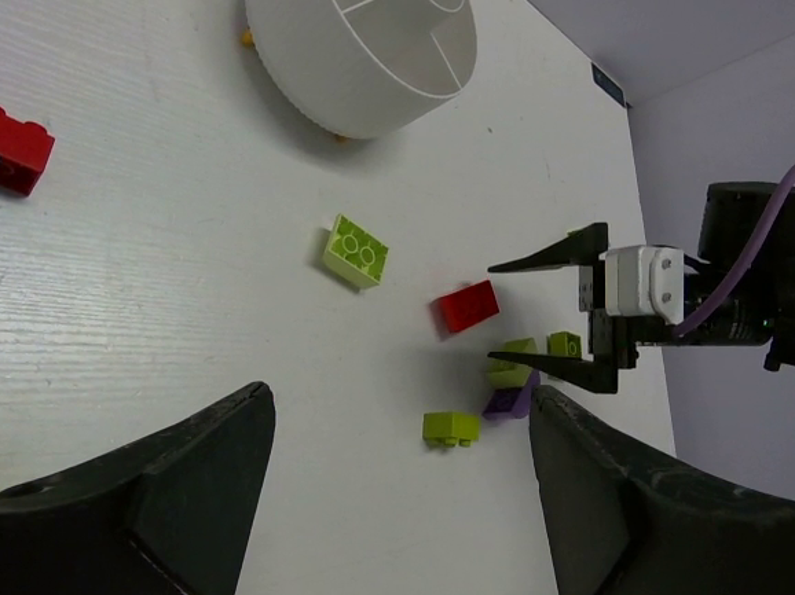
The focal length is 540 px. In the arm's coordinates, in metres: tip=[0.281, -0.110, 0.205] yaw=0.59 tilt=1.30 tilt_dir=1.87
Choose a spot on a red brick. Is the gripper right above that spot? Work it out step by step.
Red brick: pixel (17, 144)
Going straight down, the gripper lands at: (139, 440)
Gap right in the picture ≈ -0.081 m
Gap up in the picture ≈ 0.120 m
Picture right, in the arm's axes = (cos(yaw), sin(yaw)) = (cos(0.59), sin(0.59)) = (0.831, 0.556)
Picture up, in the arm's axes = (-sin(yaw), cos(yaw)) = (-0.556, 0.831)
Move = gap right * picture right + gap up * picture up = -0.081 * (0.831, 0.556) + 0.120 * (-0.556, 0.831) = (-0.134, 0.055) m
Target = tip + move = (0.281, -0.110) + (-0.134, 0.055) = (0.147, -0.055) m
Length of the move = sqrt((-0.134)^2 + 0.055^2) = 0.145 m
Lined up (within 0.02 m)? 0.145 >= 0.02, so no
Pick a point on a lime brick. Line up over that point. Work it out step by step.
Lime brick: pixel (356, 250)
Going straight down, the gripper lands at: (139, 440)
Gap right in the picture ≈ 0.115 m
Gap up in the picture ≈ 0.138 m
Picture right, in the arm's axes = (cos(yaw), sin(yaw)) = (cos(0.59), sin(0.59)) = (0.831, 0.556)
Picture up, in the arm's axes = (-sin(yaw), cos(yaw)) = (-0.556, 0.831)
Move = gap right * picture right + gap up * picture up = 0.115 * (0.831, 0.556) + 0.138 * (-0.556, 0.831) = (0.019, 0.179) m
Target = tip + move = (0.281, -0.110) + (0.019, 0.179) = (0.300, 0.069) m
Length of the move = sqrt(0.019^2 + 0.179^2) = 0.180 m
Lined up to begin with (within 0.02 m)? 0.180 >= 0.02, so no
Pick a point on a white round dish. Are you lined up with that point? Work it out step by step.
White round dish: pixel (362, 57)
Going straight down, the gripper lands at: (139, 440)
Gap right in the picture ≈ 0.056 m
Gap up in the picture ≈ 0.218 m
Picture right, in the arm's axes = (cos(yaw), sin(yaw)) = (cos(0.59), sin(0.59)) = (0.831, 0.556)
Picture up, in the arm's axes = (-sin(yaw), cos(yaw)) = (-0.556, 0.831)
Move = gap right * picture right + gap up * picture up = 0.056 * (0.831, 0.556) + 0.218 * (-0.556, 0.831) = (-0.075, 0.212) m
Target = tip + move = (0.281, -0.110) + (-0.075, 0.212) = (0.206, 0.102) m
Length of the move = sqrt((-0.075)^2 + 0.212^2) = 0.225 m
Lined up (within 0.02 m)? 0.225 >= 0.02, so no
